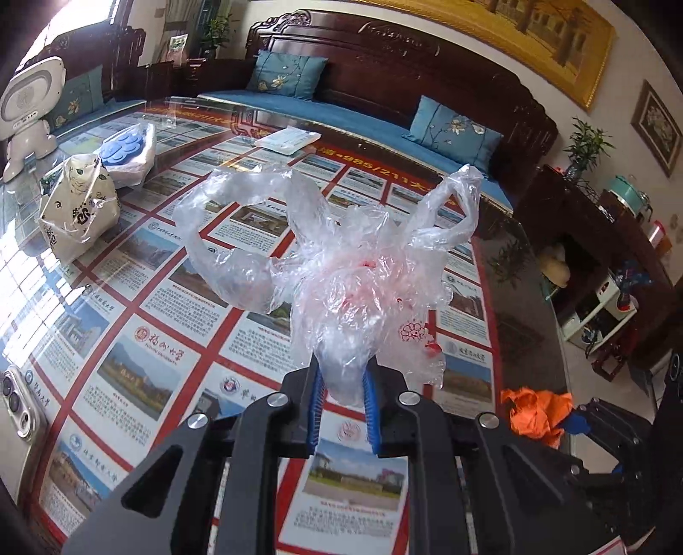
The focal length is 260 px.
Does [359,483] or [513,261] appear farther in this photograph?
[513,261]

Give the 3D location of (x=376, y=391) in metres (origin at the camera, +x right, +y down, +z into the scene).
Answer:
(0.011, 0.035, 0.082)

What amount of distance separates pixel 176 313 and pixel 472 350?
0.881 feet

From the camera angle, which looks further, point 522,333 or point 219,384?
point 522,333

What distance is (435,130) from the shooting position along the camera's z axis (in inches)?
44.89

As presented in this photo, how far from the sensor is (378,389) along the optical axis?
8.2cm

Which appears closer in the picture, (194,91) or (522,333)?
(522,333)

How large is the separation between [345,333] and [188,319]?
139 mm

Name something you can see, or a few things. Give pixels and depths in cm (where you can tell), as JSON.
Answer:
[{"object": "cream patterned paper pouch", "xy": [77, 209]}, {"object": "flat white packet", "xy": [288, 139], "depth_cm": 42.8}, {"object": "blue disc", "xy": [122, 155]}, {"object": "silver phone", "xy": [19, 406]}]

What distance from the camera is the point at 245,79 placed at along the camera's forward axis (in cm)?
125.1

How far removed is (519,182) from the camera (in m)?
0.925

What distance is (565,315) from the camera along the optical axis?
1.174m

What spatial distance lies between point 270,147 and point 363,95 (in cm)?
127.3

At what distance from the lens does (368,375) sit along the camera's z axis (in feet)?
0.299

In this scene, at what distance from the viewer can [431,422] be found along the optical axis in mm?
65

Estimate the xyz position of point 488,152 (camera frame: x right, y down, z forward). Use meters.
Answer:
(0.774, -0.709, 1.113)

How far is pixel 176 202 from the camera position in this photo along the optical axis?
0.847 feet

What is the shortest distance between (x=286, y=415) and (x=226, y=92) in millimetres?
1716
